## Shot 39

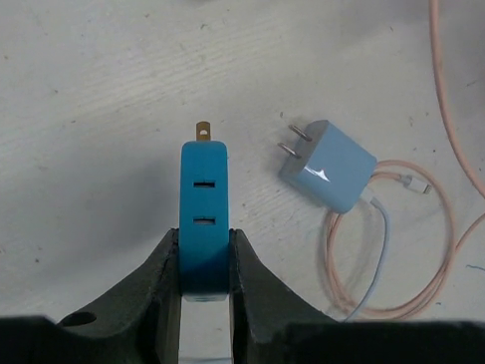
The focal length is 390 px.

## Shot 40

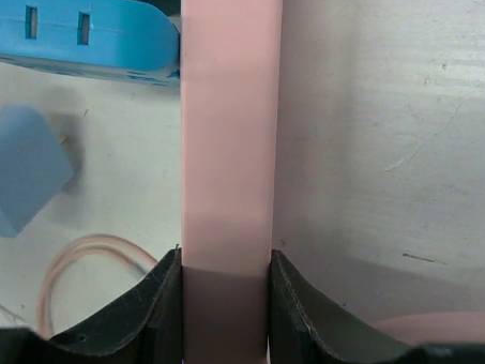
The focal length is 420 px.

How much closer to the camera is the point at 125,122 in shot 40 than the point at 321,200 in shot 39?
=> 1.7 in
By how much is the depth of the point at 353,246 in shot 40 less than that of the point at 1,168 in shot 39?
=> 1.8 in
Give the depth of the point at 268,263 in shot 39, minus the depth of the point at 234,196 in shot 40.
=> 5.1 in
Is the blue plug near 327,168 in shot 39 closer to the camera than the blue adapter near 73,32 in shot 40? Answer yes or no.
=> no
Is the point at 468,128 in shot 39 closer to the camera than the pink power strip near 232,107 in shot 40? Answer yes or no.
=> no
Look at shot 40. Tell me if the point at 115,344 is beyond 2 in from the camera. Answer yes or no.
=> yes
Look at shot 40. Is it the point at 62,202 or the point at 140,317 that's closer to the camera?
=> the point at 140,317
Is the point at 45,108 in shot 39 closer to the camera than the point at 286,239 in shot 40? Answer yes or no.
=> no
